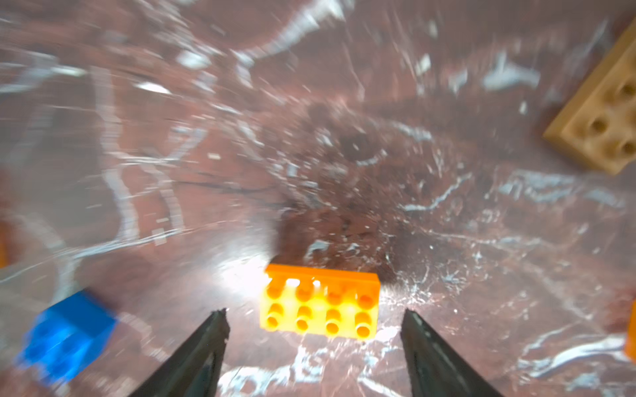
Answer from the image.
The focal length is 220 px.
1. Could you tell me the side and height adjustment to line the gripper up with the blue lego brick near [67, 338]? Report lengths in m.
I'd say 0.143 meters left and 0.040 meters down.
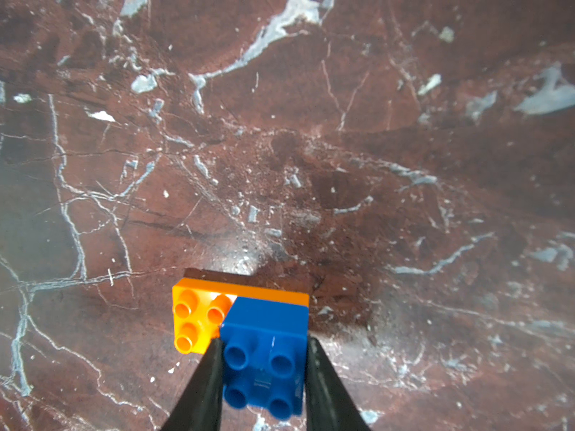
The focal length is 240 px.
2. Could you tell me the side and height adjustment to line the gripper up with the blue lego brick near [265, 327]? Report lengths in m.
I'd say 0.000 meters right and 0.012 meters up.
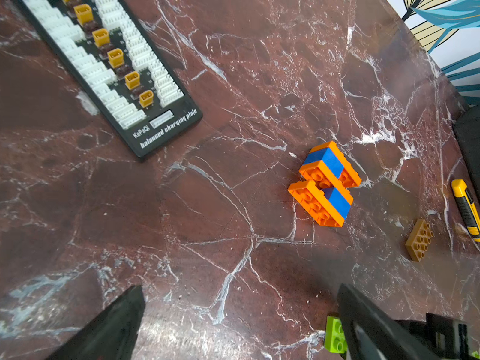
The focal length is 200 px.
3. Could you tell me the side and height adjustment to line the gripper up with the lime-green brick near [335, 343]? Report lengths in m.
I'd say 0.107 meters right and 0.165 meters down.
